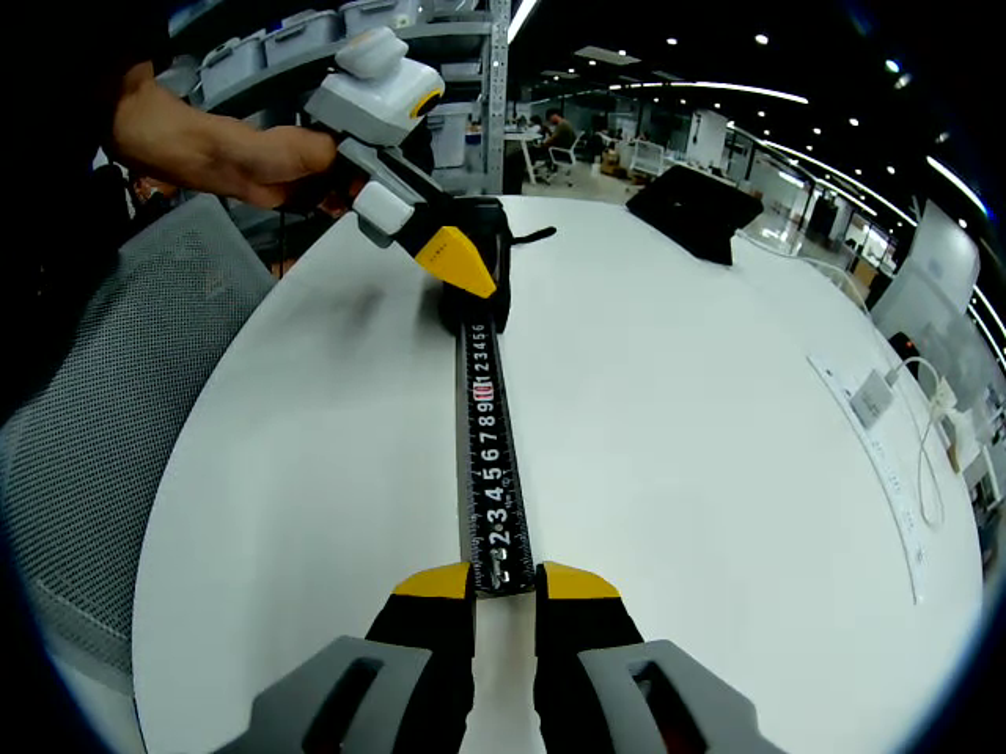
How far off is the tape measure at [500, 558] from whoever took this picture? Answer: 11.2 centimeters
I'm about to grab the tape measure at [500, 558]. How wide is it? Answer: 2.4 centimeters
